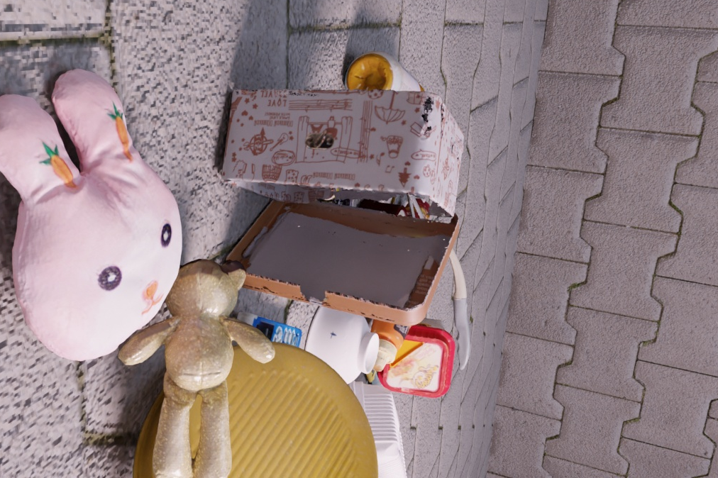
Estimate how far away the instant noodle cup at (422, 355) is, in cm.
107.3
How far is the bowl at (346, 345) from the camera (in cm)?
79.6
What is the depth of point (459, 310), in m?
1.03
